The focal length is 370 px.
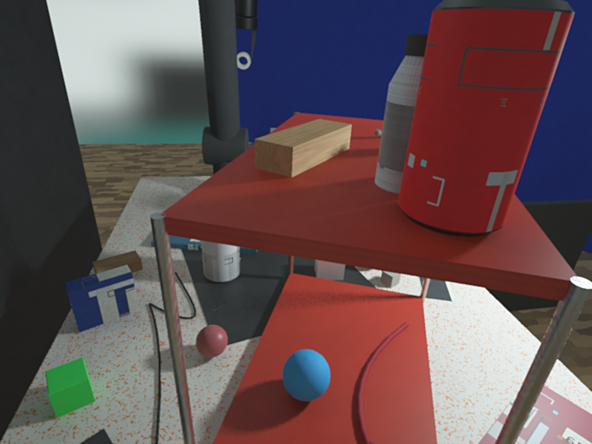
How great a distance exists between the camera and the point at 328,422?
1.368 ft

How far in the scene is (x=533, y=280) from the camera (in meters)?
0.188

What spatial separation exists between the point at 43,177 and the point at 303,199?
0.815m

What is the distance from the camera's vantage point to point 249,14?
3.649 feet

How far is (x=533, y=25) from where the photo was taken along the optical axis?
0.547 feet

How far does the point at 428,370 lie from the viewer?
1.606ft

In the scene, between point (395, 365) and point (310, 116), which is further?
point (310, 116)

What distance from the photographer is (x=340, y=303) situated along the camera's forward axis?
1.986 feet

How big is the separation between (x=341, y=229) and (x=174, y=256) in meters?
0.580

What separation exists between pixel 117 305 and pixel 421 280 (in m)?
0.524

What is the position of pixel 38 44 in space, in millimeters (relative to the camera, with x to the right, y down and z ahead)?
(-582, -400, 837)

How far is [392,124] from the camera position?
0.263m

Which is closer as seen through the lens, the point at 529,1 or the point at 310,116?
the point at 529,1

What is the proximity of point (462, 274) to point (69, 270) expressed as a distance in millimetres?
1012

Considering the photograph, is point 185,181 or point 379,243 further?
point 185,181

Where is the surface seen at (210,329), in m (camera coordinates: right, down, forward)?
(-0.115, 0.144, 0.497)

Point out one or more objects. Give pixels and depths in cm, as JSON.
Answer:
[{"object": "box", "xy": [102, 297], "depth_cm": 54.1}, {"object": "block", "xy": [301, 146], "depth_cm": 29.8}, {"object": "can", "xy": [479, 109], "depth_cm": 18.6}]

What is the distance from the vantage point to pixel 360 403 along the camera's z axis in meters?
0.433
